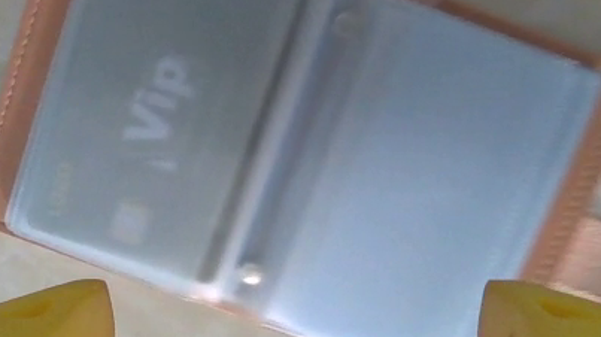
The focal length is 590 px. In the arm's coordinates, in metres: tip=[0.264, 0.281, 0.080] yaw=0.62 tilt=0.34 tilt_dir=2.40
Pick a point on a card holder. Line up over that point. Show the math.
Card holder: at (309, 128)
Going straight down, the gripper lands at: (313, 195)
Error right in the picture ≈ -0.001 m
Error up in the picture ≈ 0.018 m
Picture right, in the arm's axes = (cos(yaw), sin(yaw)) = (cos(0.62), sin(0.62)) = (0.814, 0.581)
Picture up, in the arm's axes = (-sin(yaw), cos(yaw)) = (-0.581, 0.814)
Move = error right · picture right + error up · picture up = -0.001 · (0.814, 0.581) + 0.018 · (-0.581, 0.814) = (-0.011, 0.014) m
Goal = tip + move = (0.264, 0.281) + (-0.011, 0.014) = (0.253, 0.295) m
Length of the move = √((-0.011)² + 0.014²) = 0.018 m
Lined up to begin with (within 0.02 m)? 0.018 < 0.02, so yes
